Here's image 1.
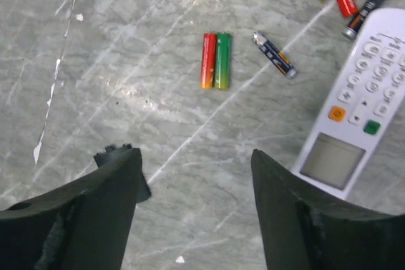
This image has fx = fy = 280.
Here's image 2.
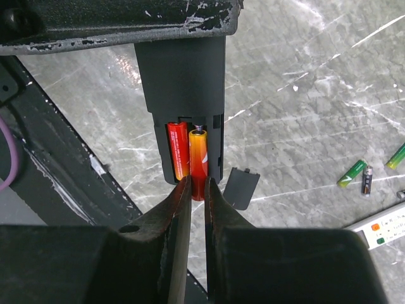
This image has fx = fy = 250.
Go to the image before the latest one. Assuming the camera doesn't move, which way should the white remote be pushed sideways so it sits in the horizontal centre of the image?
Left

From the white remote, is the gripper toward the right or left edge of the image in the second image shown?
Left

